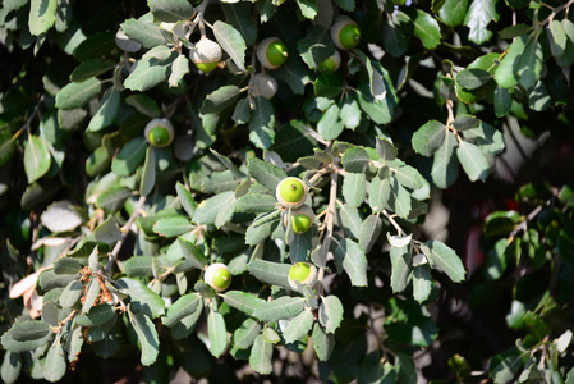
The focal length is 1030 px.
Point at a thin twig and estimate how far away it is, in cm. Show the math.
Pixel: (124, 234)
Endpoints: (106, 270), (143, 195)
Span in pixels = √((143 - 106)² + (270 - 195)²) = 84 px
Actual span ≈ 4.6 cm
Depth = focal length × actual span / span in pixels = 1030 × 4.6 / 84 = 56.4 cm
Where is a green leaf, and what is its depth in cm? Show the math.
Pixel: (146, 337)
Endpoints: (138, 314), (152, 362)
Span in pixels = √((152 - 138)² + (362 - 314)²) = 50 px
Actual span ≈ 2.6 cm
Depth = focal length × actual span / span in pixels = 1030 × 2.6 / 50 = 53.6 cm
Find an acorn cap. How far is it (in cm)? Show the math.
Pixel: (339, 30)
Endpoints: (341, 16), (345, 49)
Span in pixels = √((345 - 341)² + (49 - 16)²) = 33 px
Actual span ≈ 1.8 cm
Depth = focal length × actual span / span in pixels = 1030 × 1.8 / 33 = 56.2 cm
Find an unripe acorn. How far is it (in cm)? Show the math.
Pixel: (206, 54)
Endpoints: (203, 72), (207, 39)
Span in pixels = √((207 - 203)² + (72 - 39)²) = 33 px
Actual span ≈ 1.7 cm
Depth = focal length × actual span / span in pixels = 1030 × 1.7 / 33 = 53.1 cm
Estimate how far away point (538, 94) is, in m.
0.54
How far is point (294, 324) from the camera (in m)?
0.50
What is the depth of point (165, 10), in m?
0.51
